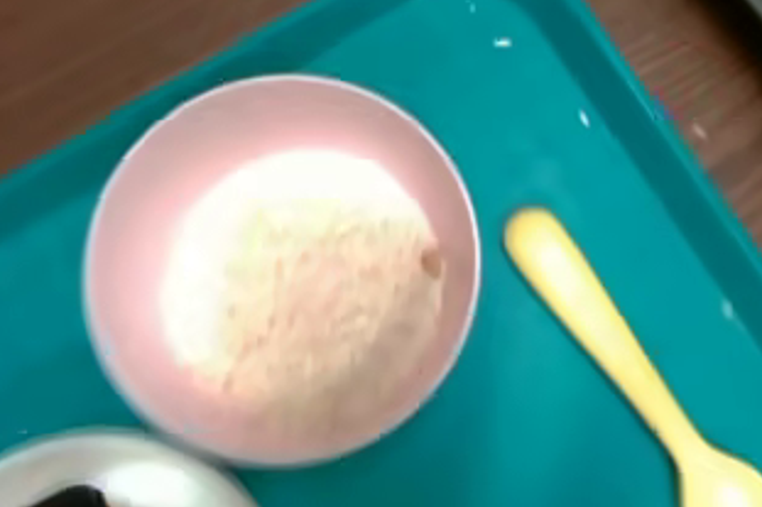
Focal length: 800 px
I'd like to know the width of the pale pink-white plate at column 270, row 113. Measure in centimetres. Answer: 11.7 cm wide.
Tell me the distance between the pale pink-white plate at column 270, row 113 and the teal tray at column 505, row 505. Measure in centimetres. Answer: About 15.5 cm apart.
